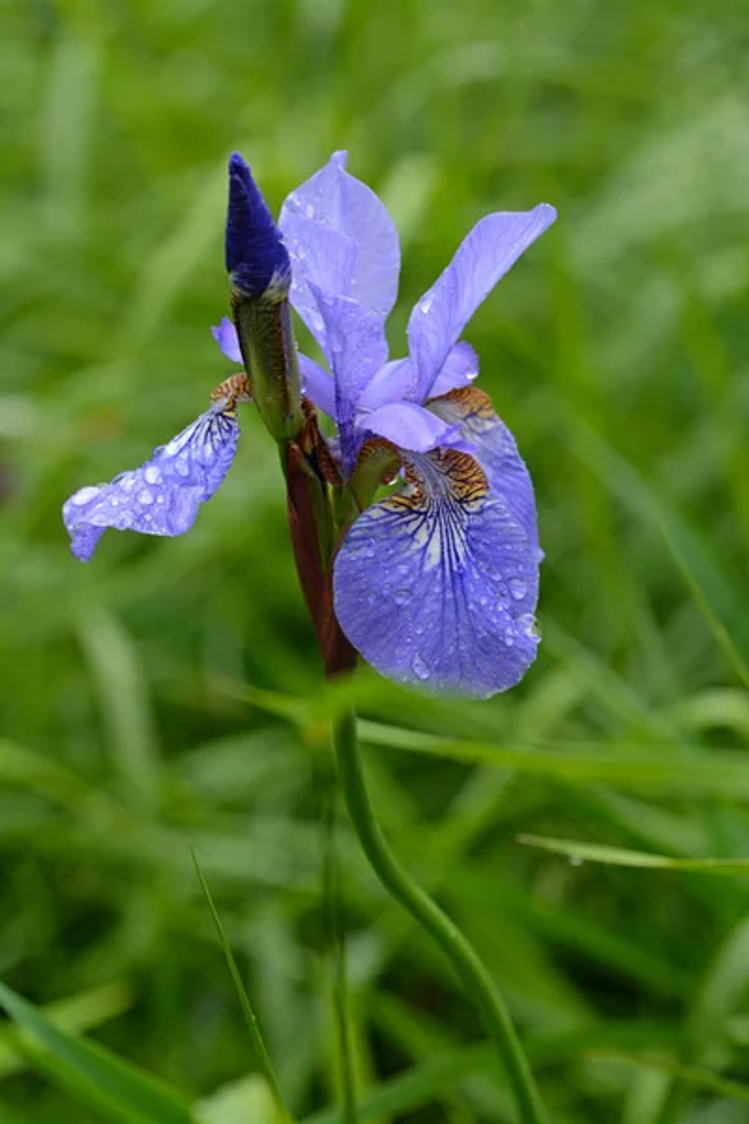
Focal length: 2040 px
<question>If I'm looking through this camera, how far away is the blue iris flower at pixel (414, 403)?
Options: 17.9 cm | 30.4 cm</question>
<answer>30.4 cm</answer>
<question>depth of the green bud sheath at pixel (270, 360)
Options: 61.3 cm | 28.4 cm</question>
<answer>28.4 cm</answer>
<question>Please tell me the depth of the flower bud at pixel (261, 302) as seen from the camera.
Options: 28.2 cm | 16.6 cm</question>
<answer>28.2 cm</answer>
